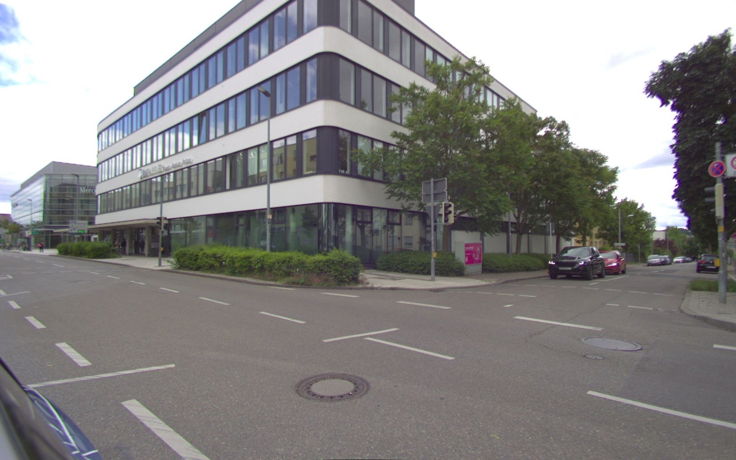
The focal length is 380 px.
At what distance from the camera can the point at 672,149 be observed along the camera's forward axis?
15.7 meters

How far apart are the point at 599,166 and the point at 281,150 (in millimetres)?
28474

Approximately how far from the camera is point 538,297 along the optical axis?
10785 mm

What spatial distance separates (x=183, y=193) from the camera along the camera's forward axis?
1401 inches

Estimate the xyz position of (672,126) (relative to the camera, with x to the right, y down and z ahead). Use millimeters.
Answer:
(12779, -4090, 15725)

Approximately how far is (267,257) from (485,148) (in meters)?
11.7

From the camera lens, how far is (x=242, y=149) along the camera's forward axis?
78.6ft

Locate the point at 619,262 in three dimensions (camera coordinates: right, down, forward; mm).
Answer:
(16109, 2083, 23944)

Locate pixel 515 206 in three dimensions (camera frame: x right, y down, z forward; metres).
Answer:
(7.64, -1.09, 19.06)

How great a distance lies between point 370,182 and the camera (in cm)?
2091

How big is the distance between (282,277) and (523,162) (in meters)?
12.8

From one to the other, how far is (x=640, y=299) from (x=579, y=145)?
87.3 ft

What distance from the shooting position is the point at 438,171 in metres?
18.3

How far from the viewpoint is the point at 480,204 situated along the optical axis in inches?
705

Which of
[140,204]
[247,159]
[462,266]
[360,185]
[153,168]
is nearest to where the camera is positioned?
[462,266]

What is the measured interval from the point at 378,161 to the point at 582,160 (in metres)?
24.5

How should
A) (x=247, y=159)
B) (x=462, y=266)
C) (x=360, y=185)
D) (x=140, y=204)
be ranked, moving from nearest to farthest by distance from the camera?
(x=462, y=266)
(x=360, y=185)
(x=247, y=159)
(x=140, y=204)

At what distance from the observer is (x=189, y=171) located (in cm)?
2933

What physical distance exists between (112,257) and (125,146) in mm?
12620

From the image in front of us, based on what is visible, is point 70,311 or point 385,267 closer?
point 70,311

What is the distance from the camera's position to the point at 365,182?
20.6 meters

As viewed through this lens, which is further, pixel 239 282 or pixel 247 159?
pixel 247 159

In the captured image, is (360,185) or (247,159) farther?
(247,159)
